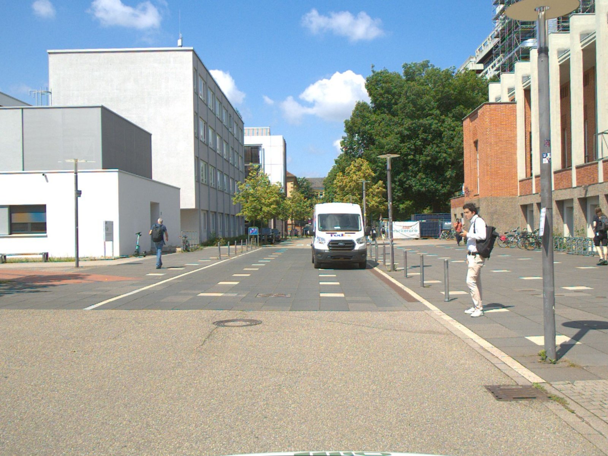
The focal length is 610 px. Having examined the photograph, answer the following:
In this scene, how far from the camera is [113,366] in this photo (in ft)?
22.1

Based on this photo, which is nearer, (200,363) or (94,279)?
(200,363)

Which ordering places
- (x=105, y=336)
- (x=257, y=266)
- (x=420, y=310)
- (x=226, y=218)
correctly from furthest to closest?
(x=226, y=218)
(x=257, y=266)
(x=420, y=310)
(x=105, y=336)

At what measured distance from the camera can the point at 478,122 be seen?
41.9 metres

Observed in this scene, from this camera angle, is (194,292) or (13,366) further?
(194,292)

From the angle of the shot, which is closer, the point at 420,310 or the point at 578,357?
the point at 578,357

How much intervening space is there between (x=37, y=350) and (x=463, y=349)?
5314 millimetres

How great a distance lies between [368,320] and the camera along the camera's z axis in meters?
10.0

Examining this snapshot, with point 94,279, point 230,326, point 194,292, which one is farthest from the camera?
point 94,279

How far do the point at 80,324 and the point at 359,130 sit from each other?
2673 inches

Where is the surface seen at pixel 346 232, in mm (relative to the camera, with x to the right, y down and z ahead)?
(1592, 161, 22943)

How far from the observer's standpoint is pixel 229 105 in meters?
74.0

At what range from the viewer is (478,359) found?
7035 millimetres

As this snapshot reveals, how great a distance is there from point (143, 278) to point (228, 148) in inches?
2153

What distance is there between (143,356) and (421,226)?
61419mm

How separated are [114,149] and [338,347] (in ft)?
104

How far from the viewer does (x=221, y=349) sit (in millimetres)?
7644

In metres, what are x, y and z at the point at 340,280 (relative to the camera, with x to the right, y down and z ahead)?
(1.02, 1.42, 17.37)

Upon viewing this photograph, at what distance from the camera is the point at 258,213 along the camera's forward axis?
51038 millimetres

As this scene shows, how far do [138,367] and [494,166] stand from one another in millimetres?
36850

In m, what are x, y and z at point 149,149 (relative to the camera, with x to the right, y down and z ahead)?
(-11.23, -5.42, 44.74)

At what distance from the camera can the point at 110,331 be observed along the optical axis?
8.93m

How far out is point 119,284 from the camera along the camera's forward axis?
16.3 m
